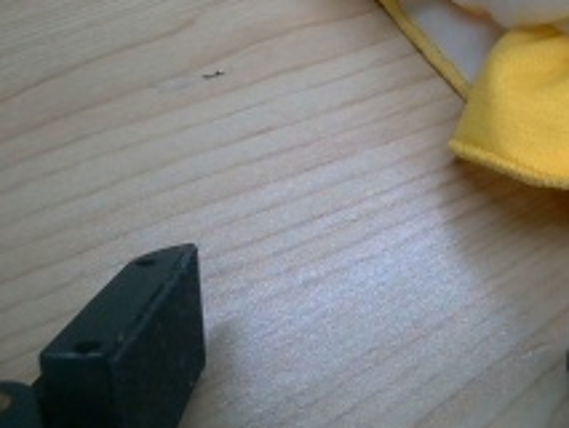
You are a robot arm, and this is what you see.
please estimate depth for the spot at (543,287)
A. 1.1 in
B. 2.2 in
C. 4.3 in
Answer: C. 4.3 in
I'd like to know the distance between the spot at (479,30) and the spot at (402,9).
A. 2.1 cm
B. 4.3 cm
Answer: A. 2.1 cm
